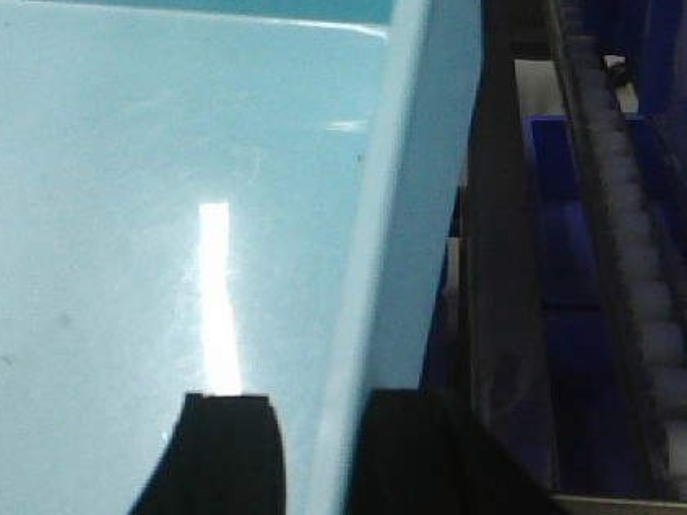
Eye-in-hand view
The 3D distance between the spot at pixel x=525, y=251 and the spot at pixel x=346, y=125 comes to eleven inches.
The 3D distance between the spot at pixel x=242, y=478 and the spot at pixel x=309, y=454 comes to four inches.
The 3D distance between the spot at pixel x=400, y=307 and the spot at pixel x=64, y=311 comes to four inches.
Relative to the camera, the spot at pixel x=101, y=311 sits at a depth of eight inches.
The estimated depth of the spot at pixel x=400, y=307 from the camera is six inches.
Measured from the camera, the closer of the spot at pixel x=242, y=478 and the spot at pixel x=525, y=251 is the spot at pixel x=242, y=478.
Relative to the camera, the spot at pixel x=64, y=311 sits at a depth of eight inches.
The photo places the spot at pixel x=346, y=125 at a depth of eight inches.
